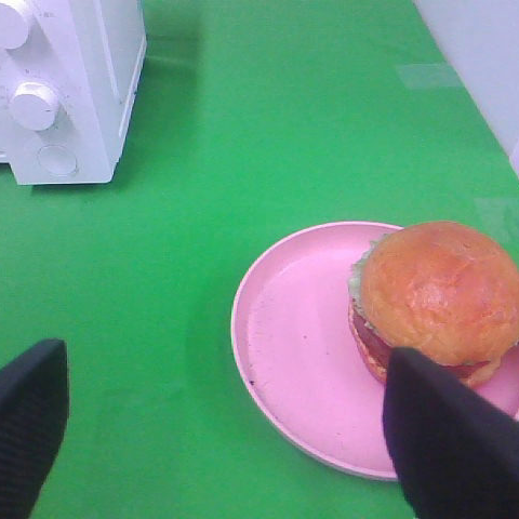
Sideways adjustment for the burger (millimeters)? 123 to the right
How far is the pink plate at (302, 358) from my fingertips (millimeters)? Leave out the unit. 280
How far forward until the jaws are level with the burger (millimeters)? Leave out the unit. 173
